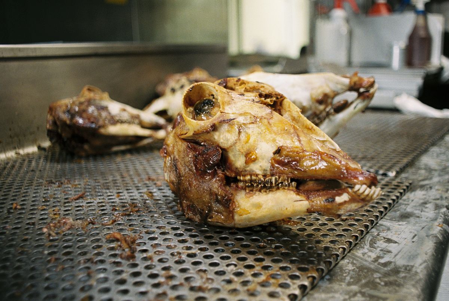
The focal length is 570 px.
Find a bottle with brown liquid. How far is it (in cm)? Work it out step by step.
Position in the image: (419, 42)
Edges: (417, 66), (422, 5)
Size in pixels = sqrt((422 - 417)^2 + (66 - 5)^2) = 61 px
Actual size ≈ 22.0 cm
Distance = focal length * actual size / size in pixels = 570 * 22.0 / 61 = 205.6 cm
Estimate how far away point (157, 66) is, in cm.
139.3
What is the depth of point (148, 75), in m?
1.365
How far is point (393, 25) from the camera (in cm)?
216.7
